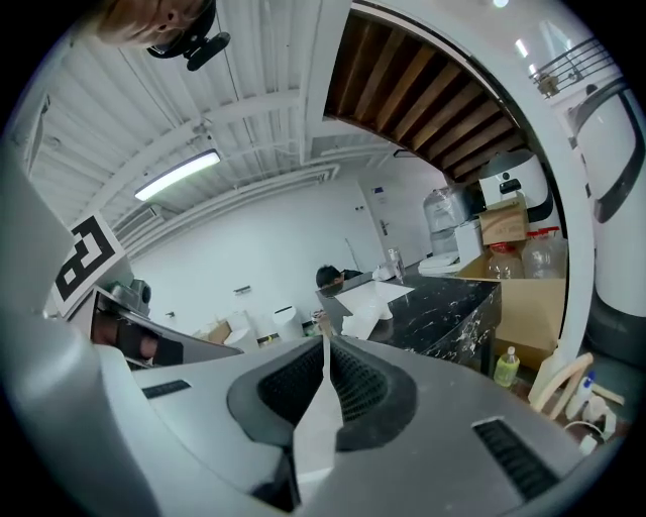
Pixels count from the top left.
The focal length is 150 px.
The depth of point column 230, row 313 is 2.4 m.
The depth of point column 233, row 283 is 2.4 m.
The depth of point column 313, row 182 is 2.7 m.
